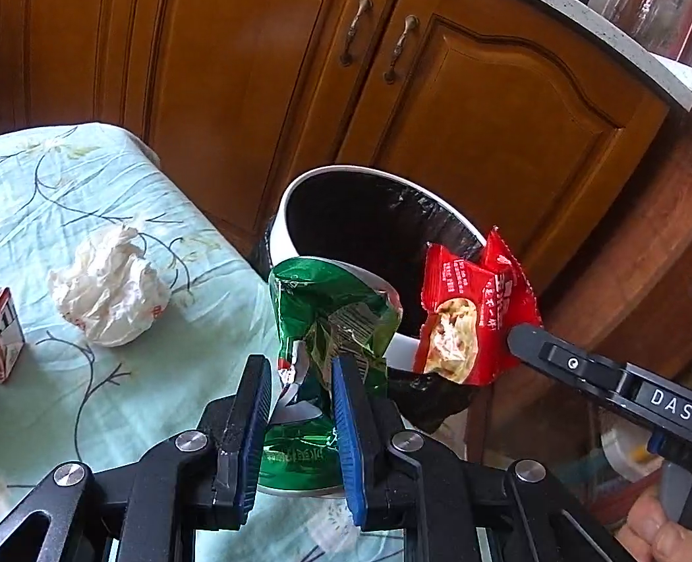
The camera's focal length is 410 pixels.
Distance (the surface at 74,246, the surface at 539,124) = 24 inches
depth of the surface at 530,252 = 26 inches
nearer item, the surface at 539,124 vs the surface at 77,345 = the surface at 77,345
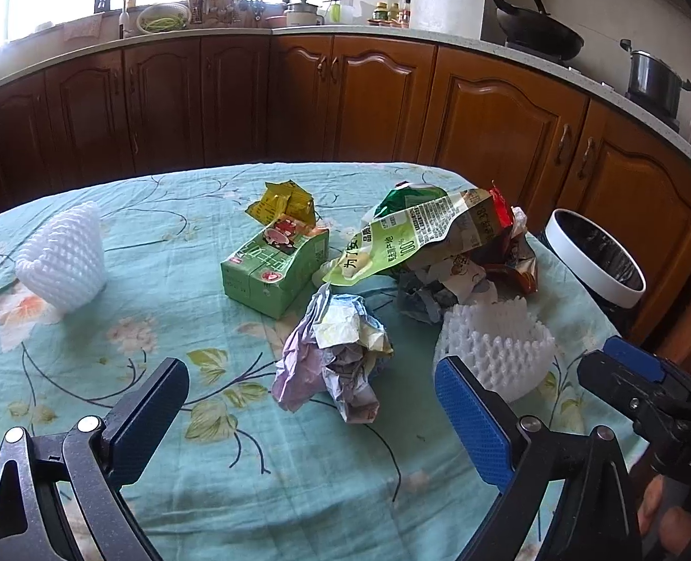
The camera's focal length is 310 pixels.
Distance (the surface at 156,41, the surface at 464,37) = 46 inches
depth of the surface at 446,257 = 8 inches
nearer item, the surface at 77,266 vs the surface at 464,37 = the surface at 77,266
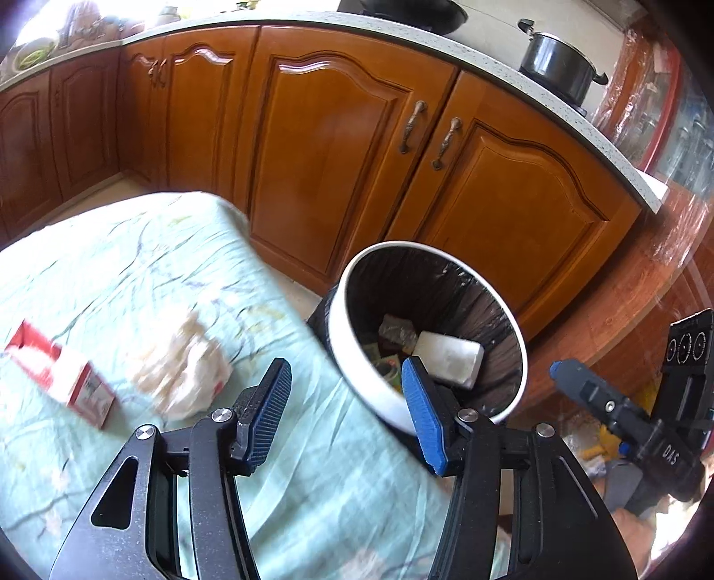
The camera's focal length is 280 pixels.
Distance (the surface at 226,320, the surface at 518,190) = 20 inches
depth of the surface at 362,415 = 7 inches
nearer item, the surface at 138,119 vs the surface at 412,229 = the surface at 412,229
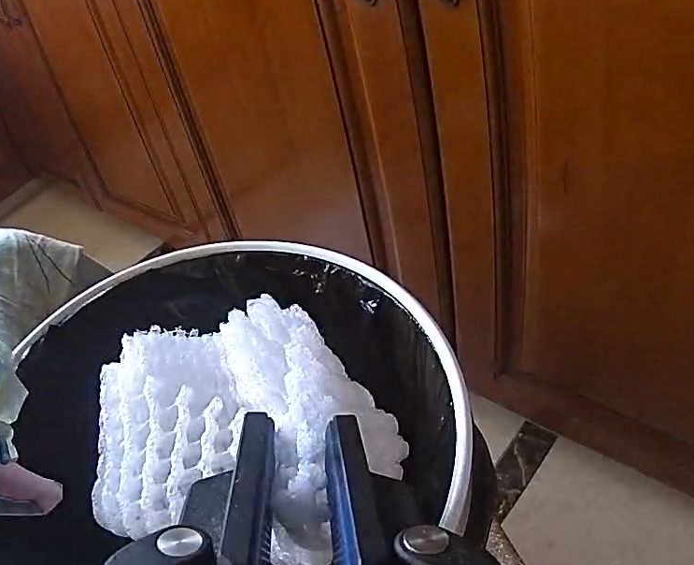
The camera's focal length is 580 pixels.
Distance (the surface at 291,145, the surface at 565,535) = 22 inches
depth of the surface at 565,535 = 23 inches
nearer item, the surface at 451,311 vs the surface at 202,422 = the surface at 202,422
